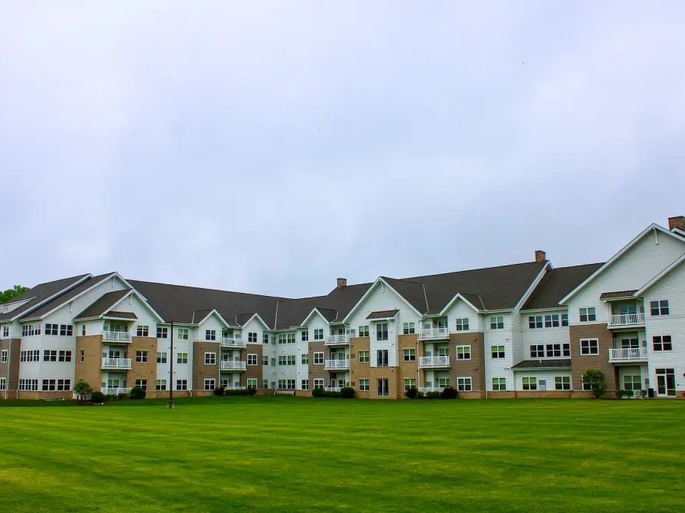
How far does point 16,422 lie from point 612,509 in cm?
2599

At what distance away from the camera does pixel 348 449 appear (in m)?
18.2

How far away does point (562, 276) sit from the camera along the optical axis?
60.8m

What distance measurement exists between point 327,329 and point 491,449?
183 ft

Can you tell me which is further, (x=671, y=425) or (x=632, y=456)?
(x=671, y=425)

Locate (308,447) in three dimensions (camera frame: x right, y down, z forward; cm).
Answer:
(-95, 533, 1889)

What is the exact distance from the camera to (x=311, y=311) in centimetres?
7448

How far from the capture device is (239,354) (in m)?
78.3

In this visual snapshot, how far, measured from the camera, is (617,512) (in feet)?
35.6

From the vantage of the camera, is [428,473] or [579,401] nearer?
[428,473]

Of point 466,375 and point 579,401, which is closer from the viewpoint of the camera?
point 579,401

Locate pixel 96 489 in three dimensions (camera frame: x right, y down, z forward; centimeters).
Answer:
(-479, 456, 1328)

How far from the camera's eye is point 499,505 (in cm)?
1159

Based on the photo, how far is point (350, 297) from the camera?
76.9m

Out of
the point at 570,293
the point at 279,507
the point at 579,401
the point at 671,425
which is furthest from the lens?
the point at 570,293

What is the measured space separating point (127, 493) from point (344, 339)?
58.1m

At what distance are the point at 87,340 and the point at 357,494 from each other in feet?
197

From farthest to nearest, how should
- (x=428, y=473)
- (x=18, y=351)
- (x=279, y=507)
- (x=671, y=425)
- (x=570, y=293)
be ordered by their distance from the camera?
(x=18, y=351)
(x=570, y=293)
(x=671, y=425)
(x=428, y=473)
(x=279, y=507)

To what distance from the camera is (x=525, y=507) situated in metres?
11.3

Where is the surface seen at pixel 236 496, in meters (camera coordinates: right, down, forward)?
(-1.96, 4.47, 12.57)

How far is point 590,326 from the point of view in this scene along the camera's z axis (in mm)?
53189

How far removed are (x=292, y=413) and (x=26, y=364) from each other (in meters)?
41.2

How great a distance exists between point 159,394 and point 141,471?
2230 inches
